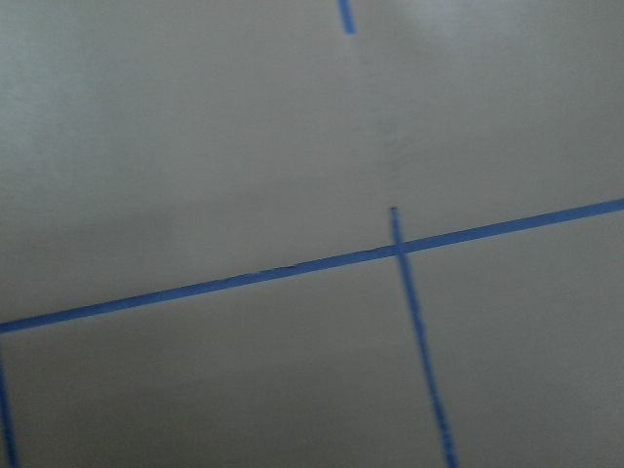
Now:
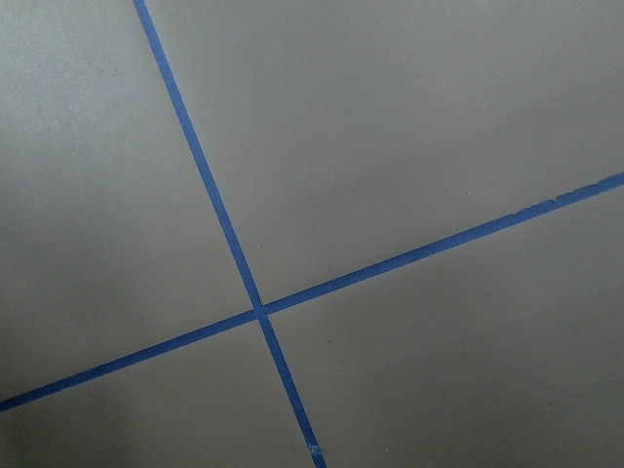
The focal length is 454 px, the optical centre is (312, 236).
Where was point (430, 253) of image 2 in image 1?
[147, 303]
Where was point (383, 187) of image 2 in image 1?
[119, 236]
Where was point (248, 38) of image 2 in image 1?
[34, 85]
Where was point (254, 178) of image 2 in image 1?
[12, 207]
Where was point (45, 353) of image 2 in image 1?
out of view
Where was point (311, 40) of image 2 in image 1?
[85, 97]
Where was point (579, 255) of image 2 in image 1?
[270, 327]
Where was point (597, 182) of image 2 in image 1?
[295, 264]
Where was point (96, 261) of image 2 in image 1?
out of view
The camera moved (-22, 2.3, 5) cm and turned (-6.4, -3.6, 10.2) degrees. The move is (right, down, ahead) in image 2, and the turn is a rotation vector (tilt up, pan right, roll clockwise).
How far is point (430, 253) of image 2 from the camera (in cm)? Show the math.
Same point in image 1: (147, 303)
Lens distortion: small
Corrected for the turn = (147, 303) rotated by (6.4, 3.6, -10.2) degrees = (190, 276)
Shift in x = 190 - 430 = -240 px
Pixels from centre = 190 - 312 = -122 px
Depth = (focal length * move right - pixels from centre * move ahead) / shift = (454 * (-22) - (-122) * 5) / (-240) = (-9988 - (-610)) / (-240) = -9378 / (-240) = 39.1 cm
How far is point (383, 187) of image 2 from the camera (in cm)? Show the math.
Same point in image 1: (119, 236)
Lens distortion: small
Corrected for the turn = (119, 236) rotated by (6.4, 3.6, -10.2) degrees = (150, 217)
Shift in x = 150 - 383 = -233 px
Pixels from centre = 150 - 312 = -162 px
Depth = (focal length * move right - pixels from centre * move ahead) / shift = (454 * (-22) - (-162) * 5) / (-233) = (-9988 - (-810)) / (-233) = -9178 / (-233) = 39.4 cm
